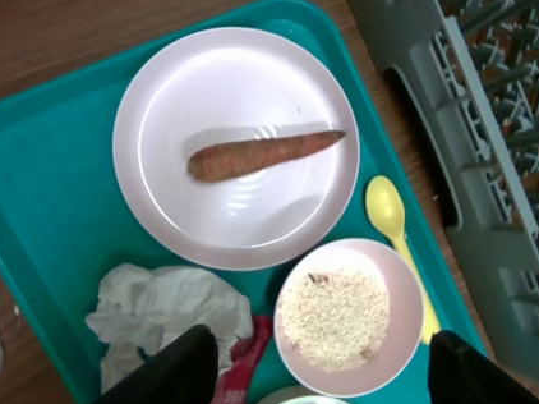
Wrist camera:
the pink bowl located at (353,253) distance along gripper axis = 0.214 metres
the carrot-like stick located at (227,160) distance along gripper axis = 0.214 metres
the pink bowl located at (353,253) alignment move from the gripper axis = right 0.024 metres, then down 0.116 metres
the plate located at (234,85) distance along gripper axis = 0.267 metres
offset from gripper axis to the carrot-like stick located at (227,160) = left 0.070 metres, then down 0.036 metres
